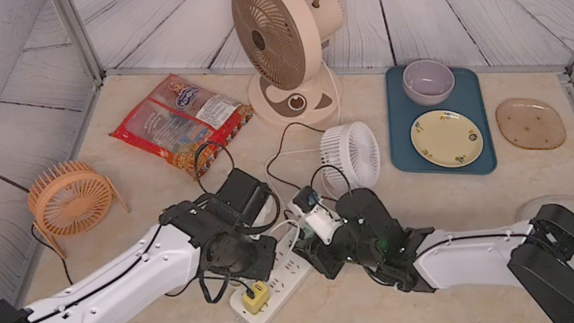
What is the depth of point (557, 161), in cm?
106.6
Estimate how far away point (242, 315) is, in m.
0.84
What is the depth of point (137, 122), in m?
1.09
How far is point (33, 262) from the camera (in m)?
0.97
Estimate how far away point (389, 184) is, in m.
1.03
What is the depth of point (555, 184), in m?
1.03
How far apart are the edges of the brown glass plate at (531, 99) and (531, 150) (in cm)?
12.2
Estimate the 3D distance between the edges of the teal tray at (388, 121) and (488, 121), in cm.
21.9
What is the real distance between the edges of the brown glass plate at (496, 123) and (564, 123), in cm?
14.4
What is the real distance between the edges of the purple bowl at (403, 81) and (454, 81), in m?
0.11
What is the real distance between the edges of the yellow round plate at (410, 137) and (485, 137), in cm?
15.9
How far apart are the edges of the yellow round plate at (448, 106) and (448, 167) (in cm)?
14.8
